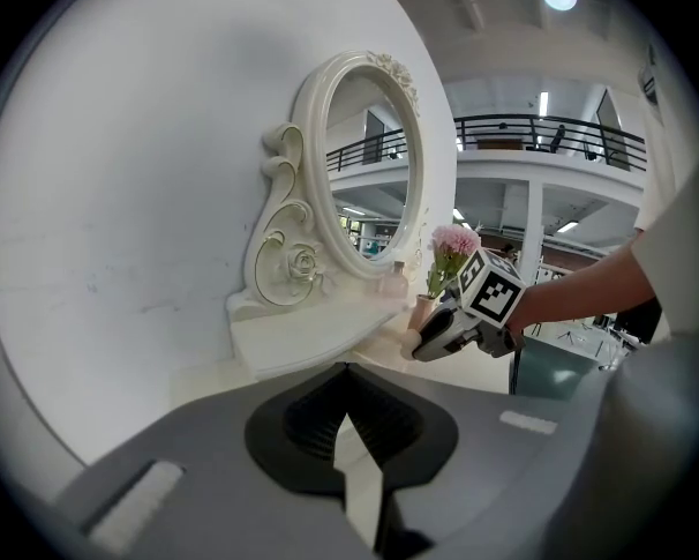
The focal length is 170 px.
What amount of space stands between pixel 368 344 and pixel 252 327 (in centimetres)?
26.7

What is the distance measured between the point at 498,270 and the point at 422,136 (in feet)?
2.122

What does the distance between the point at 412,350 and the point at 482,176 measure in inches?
138.54

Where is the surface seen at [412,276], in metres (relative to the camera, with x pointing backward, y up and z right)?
(-0.666, 0.014, 0.248)

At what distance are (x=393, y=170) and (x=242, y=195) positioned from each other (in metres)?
3.968

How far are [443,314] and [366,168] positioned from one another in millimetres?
4329

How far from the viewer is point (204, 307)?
22.9 centimetres

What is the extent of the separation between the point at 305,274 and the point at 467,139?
13.891 feet

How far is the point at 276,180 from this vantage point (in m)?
0.252

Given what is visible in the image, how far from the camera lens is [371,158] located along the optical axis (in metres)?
3.771

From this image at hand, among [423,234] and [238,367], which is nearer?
[238,367]

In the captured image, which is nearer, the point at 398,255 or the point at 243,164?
the point at 243,164

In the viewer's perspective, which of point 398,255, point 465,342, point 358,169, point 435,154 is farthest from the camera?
point 358,169

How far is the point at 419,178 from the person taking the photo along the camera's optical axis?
1.908ft

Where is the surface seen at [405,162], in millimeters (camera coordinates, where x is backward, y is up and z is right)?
(-3167, 2462, 1178)

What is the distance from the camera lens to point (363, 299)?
0.445 m

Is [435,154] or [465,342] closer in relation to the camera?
[465,342]

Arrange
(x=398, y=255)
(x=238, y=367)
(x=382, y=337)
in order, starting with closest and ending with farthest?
(x=238, y=367) < (x=382, y=337) < (x=398, y=255)

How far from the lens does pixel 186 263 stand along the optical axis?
7.88 inches

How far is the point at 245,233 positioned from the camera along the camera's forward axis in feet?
0.843

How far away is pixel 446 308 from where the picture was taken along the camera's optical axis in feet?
0.905

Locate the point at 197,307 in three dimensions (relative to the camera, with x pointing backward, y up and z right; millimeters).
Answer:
(-221, -44, -241)

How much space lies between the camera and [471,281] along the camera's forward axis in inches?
7.99
